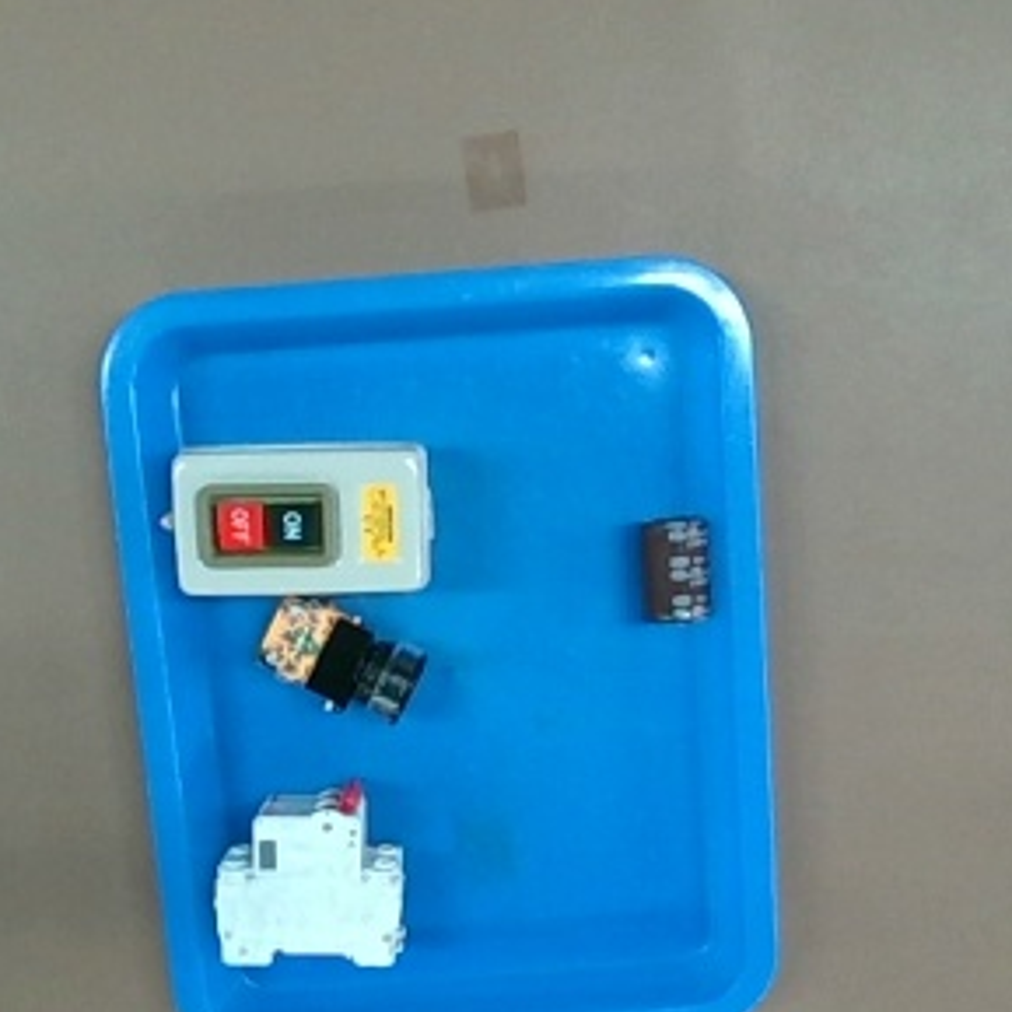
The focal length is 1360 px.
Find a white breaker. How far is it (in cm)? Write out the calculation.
Position in the image: (306, 887)
Endpoints: (218, 877), (404, 877)
Size in pixels = 404 − 218 = 186 px
True size ≈ 7.8 cm
Distance = focal length × true size / size in pixels = 1360 × 7.8 / 186 = 57.0 cm
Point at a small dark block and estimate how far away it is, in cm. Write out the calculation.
Position in the image: (681, 572)
Endpoints: (677, 520), (677, 621)
Size in pixels = 621 − 520 = 101 px
True size ≈ 4.2 cm
Distance = focal length × true size / size in pixels = 1360 × 4.2 / 101 = 56.6 cm
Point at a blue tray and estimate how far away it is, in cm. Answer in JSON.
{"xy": [737, 677], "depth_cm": 56.8}
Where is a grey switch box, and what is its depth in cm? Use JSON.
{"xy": [302, 523], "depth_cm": 52.4}
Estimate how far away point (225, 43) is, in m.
0.544
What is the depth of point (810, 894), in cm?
61.3
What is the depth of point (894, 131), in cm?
55.3
